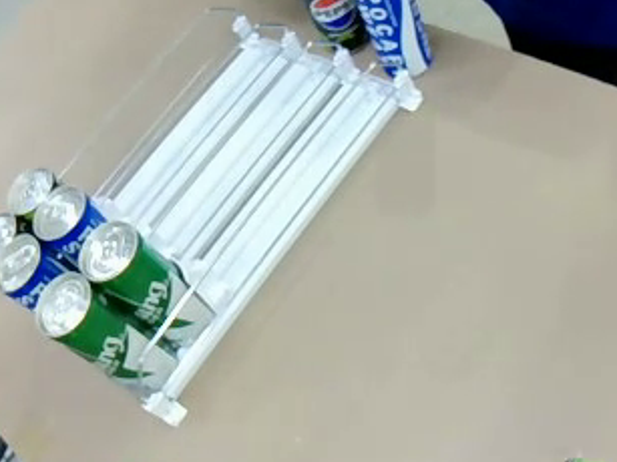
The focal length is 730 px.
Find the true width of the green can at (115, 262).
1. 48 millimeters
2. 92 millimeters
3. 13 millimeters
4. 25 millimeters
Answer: 1. 48 millimeters
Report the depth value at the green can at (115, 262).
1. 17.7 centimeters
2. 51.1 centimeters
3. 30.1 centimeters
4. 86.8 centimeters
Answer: 2. 51.1 centimeters
